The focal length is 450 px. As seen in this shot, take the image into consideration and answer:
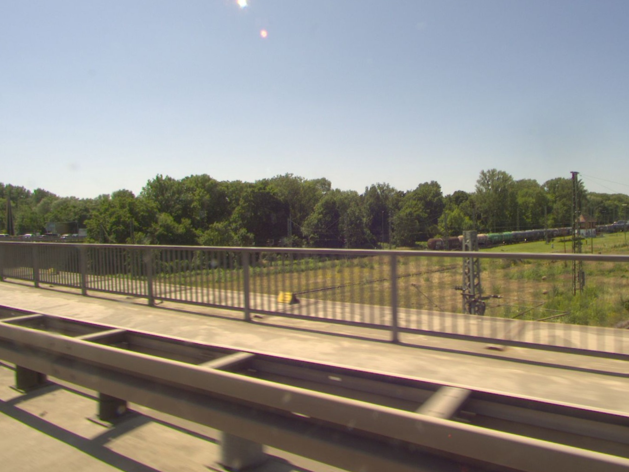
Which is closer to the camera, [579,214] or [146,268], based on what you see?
[146,268]

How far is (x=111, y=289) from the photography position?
883cm

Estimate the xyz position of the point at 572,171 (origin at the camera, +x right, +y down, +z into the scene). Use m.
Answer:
(29.07, -6.98, 48.76)

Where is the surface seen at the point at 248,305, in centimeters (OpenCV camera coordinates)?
(-91, 93, 642)

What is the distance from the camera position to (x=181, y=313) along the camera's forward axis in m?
7.16

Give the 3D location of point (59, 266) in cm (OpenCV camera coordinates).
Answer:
(-540, 62, 1022)

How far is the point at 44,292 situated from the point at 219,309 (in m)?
4.90

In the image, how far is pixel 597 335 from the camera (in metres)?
34.6

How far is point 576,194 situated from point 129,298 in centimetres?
5261

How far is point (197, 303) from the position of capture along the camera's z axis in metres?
7.15

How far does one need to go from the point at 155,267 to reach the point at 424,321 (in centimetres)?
3697

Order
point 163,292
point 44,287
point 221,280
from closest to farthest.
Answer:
point 221,280 < point 163,292 < point 44,287

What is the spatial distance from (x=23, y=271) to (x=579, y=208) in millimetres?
53331

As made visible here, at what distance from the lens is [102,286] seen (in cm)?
1051

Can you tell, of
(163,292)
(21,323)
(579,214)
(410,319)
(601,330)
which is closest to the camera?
(21,323)

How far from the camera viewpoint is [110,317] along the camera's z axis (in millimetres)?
7056

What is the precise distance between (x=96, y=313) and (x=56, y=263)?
3.54 meters

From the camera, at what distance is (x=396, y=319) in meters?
43.5

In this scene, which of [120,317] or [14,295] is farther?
[14,295]

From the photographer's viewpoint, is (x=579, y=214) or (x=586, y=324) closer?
(x=586, y=324)

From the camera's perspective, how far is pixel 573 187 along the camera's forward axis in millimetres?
49475

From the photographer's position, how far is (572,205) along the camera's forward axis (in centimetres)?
4951

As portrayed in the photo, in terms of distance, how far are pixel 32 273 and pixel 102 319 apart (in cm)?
554
